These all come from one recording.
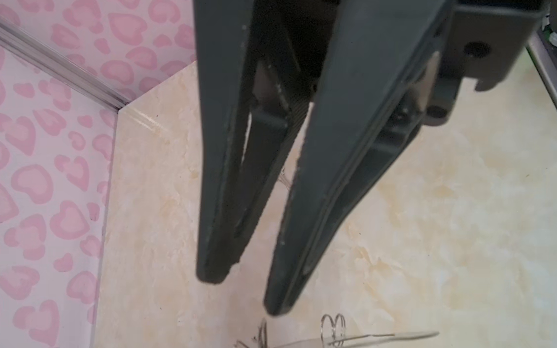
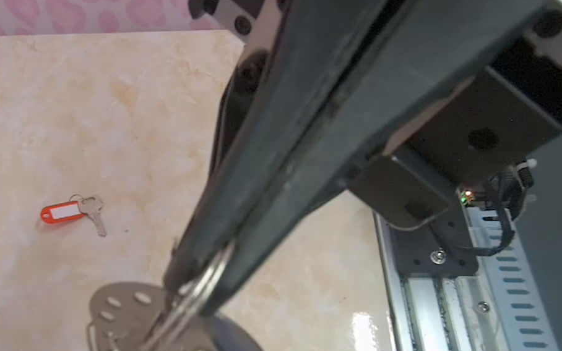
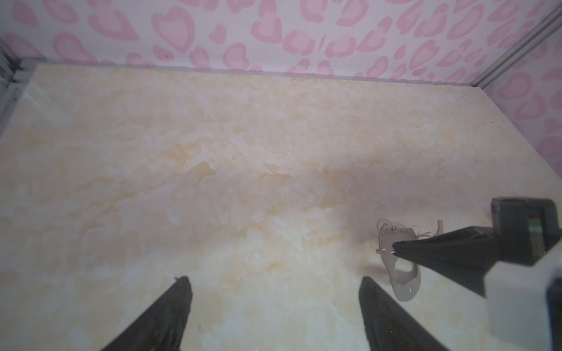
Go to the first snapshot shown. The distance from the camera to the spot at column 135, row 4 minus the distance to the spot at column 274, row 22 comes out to 52 centimetres.
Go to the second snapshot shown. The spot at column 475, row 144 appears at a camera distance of 13 centimetres.
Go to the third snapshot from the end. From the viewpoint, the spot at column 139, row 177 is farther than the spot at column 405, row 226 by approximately 28 centimetres.
